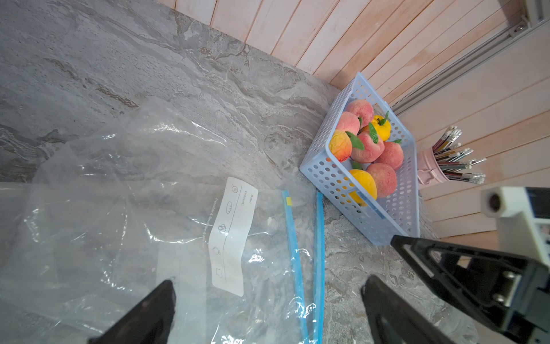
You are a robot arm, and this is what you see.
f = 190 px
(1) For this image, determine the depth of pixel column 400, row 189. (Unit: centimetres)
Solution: 44.8 centimetres
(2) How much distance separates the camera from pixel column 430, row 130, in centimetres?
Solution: 63.9 centimetres
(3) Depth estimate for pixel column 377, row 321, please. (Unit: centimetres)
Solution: 8.3 centimetres
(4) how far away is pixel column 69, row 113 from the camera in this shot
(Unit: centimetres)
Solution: 21.4 centimetres
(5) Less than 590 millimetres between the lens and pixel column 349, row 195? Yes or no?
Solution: yes
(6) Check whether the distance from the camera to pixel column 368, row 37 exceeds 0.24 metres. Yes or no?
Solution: yes
